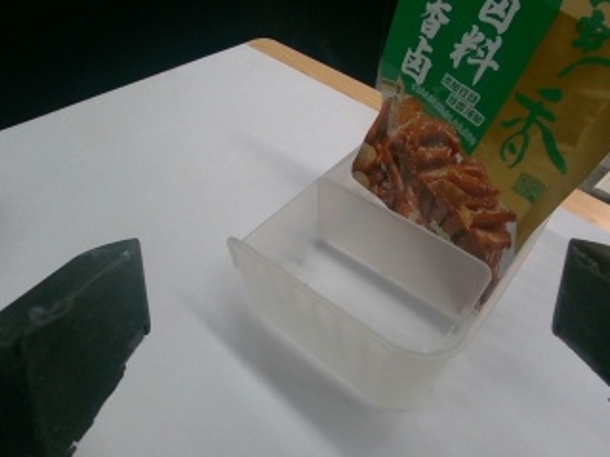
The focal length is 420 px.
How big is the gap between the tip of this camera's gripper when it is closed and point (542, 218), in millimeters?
147

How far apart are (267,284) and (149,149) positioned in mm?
260

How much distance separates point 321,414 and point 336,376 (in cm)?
2.4

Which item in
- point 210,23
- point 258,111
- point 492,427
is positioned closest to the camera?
point 492,427

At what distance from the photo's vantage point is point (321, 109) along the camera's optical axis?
468 millimetres

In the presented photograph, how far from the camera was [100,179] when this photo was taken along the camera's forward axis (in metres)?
0.39

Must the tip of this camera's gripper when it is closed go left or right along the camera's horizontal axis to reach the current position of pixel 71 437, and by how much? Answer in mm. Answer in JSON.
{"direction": "left", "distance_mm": 47}

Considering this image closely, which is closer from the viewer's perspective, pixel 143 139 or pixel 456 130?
pixel 456 130

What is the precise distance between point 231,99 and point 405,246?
1.011 feet

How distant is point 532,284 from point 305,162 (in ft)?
0.73

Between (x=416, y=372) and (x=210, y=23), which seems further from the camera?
(x=210, y=23)

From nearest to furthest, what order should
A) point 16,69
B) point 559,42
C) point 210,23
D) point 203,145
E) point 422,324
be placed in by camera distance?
point 559,42
point 422,324
point 203,145
point 16,69
point 210,23

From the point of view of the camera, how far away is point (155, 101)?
1.592ft

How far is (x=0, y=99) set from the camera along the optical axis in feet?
3.10

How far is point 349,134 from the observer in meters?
0.43

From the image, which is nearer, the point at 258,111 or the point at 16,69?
the point at 258,111

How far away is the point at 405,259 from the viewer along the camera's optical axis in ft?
0.92

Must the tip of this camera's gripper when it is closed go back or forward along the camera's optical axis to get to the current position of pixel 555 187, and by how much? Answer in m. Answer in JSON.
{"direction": "forward", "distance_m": 0.087}

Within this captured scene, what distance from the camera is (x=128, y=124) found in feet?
1.49

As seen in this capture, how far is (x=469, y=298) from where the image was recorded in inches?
10.08

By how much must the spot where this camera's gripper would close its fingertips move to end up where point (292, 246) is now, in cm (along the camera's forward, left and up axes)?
(20.6, 2.1, -0.7)

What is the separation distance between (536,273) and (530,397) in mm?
99

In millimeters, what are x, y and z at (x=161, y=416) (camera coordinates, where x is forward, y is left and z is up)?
(244, 84, -110)

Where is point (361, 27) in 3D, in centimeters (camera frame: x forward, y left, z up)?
(138.8, -19.0, 67.9)

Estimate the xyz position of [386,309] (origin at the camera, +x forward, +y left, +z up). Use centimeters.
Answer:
(28.8, -5.6, -5.6)

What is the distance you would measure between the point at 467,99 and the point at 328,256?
0.15m

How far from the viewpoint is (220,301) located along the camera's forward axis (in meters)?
0.30
